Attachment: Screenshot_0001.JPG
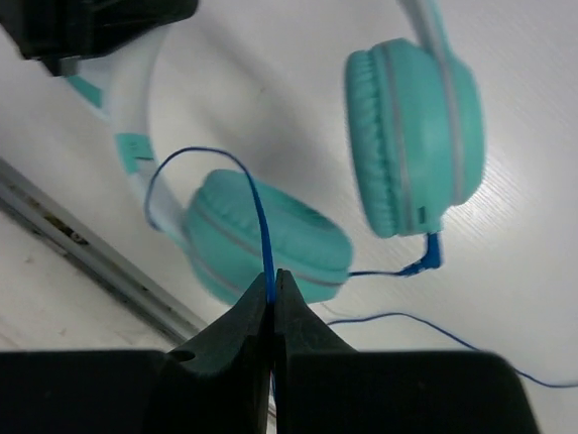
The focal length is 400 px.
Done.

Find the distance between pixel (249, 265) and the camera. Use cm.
18.6 cm
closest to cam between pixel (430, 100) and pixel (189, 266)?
Pixel (430, 100)
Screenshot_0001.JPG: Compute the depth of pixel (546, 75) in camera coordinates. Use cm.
34.2 cm
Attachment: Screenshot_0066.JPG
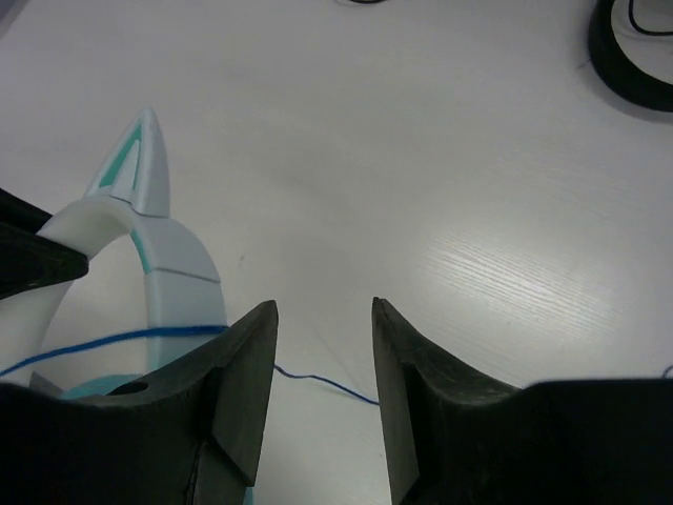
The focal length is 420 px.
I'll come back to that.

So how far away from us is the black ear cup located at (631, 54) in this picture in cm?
39.5 cm
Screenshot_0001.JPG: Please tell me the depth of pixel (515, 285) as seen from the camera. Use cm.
35.7 cm
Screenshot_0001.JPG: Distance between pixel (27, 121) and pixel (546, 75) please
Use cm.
44.4 cm
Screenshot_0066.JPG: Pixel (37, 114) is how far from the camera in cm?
47.3 cm
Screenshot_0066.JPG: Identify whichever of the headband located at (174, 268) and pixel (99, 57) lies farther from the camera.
Pixel (99, 57)
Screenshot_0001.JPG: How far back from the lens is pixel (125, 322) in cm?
34.9 cm
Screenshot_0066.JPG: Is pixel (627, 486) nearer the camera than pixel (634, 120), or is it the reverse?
Pixel (627, 486)
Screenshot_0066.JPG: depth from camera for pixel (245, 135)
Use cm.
43.1 cm
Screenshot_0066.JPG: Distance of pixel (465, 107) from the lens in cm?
40.7 cm
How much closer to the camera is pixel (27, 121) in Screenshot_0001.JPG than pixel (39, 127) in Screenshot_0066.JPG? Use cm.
13.2 cm
